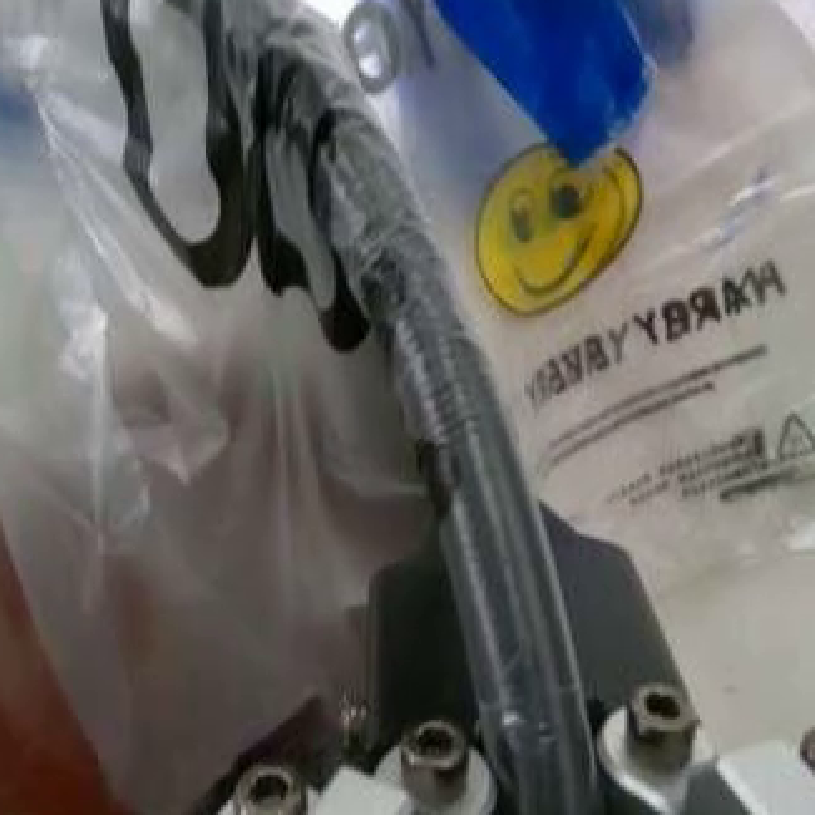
estimated width of the yellow smiley (m)	0.090
the yellow smiley camera depth (m)	0.405
